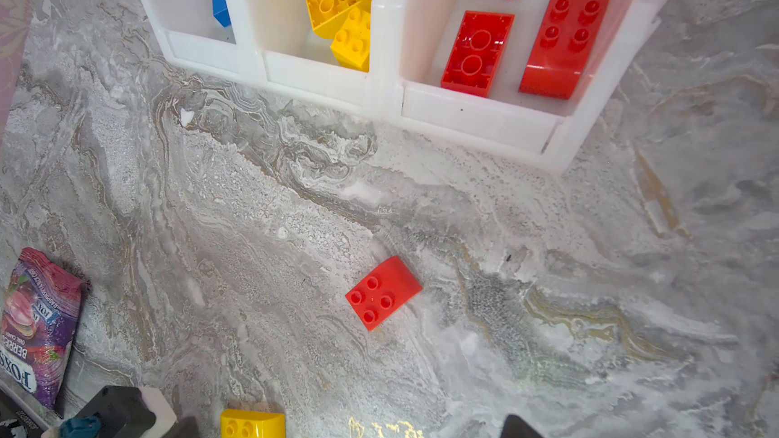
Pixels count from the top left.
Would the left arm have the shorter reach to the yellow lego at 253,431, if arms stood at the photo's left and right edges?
Yes
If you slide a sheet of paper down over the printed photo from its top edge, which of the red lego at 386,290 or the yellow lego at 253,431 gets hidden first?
The red lego
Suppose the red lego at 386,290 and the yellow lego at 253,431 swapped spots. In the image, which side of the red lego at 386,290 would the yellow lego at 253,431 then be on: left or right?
Right
